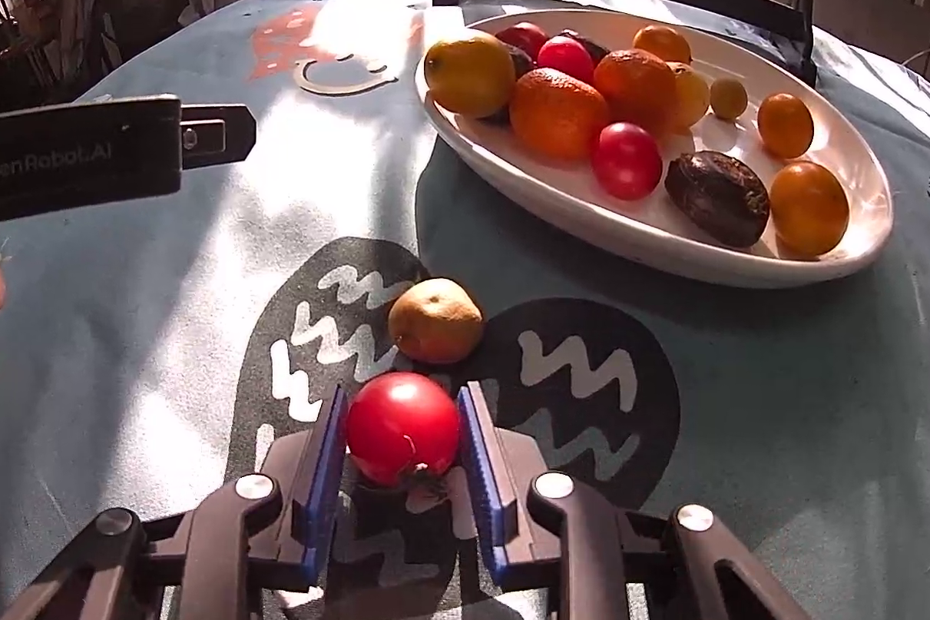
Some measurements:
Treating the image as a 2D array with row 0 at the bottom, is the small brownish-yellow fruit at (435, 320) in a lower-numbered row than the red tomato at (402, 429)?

no

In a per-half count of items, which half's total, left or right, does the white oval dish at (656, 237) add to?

right

